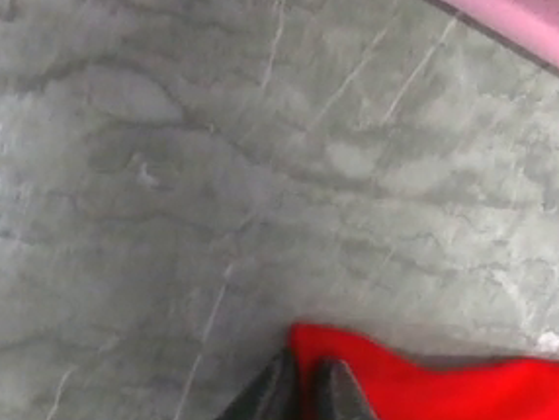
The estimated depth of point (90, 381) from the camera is 14.2 centimeters.
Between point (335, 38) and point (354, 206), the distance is 3.1 centimeters.
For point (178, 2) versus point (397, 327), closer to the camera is point (178, 2).
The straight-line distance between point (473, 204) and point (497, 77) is 2.5 centimeters.
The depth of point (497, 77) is 14.2 centimeters.
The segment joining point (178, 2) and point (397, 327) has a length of 7.5 centimeters.
